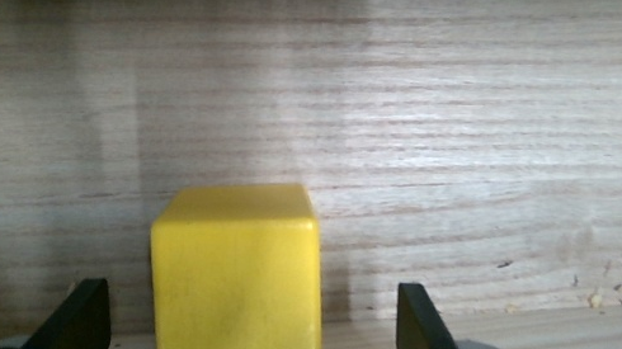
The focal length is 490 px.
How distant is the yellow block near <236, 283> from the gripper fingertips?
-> 0.017 meters
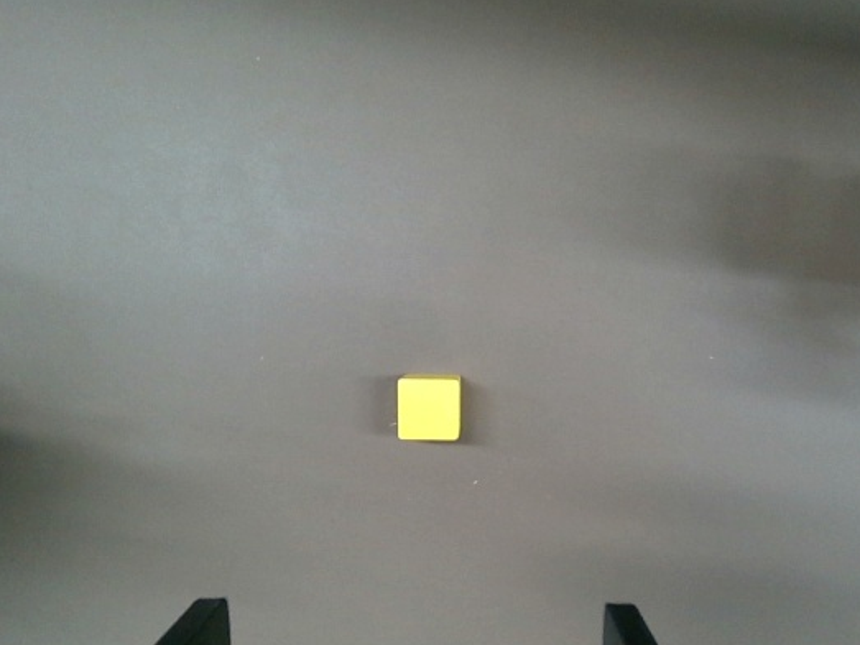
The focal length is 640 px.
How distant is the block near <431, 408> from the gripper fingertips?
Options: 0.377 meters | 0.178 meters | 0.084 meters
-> 0.377 meters
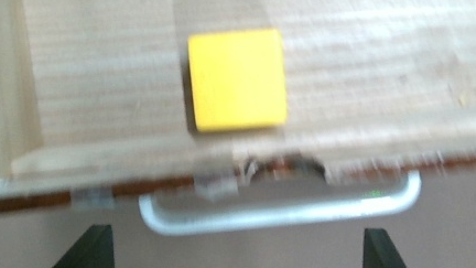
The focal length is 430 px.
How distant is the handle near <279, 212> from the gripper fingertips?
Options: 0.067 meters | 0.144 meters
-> 0.144 meters
